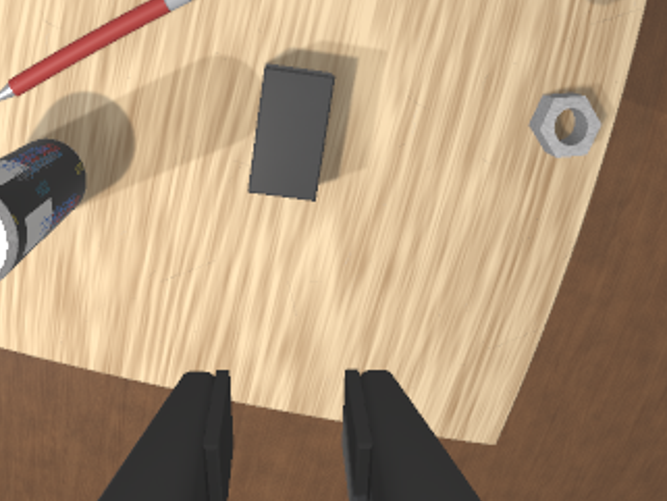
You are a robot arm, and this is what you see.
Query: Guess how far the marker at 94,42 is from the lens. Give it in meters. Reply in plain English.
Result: In this image, the depth of the marker at 94,42 is roughly 0.37 m.
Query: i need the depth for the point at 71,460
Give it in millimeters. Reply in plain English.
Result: Looking through the camera, the point at 71,460 is about 1388 mm away.
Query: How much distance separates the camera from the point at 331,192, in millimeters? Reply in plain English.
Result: The range from the camera to the point at 331,192 is 429 mm.
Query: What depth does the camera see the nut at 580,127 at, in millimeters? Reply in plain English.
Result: In this image, the depth of the nut at 580,127 is roughly 418 mm.
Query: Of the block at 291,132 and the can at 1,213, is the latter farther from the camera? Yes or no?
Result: no
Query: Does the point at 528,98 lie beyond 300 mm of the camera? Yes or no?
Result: yes
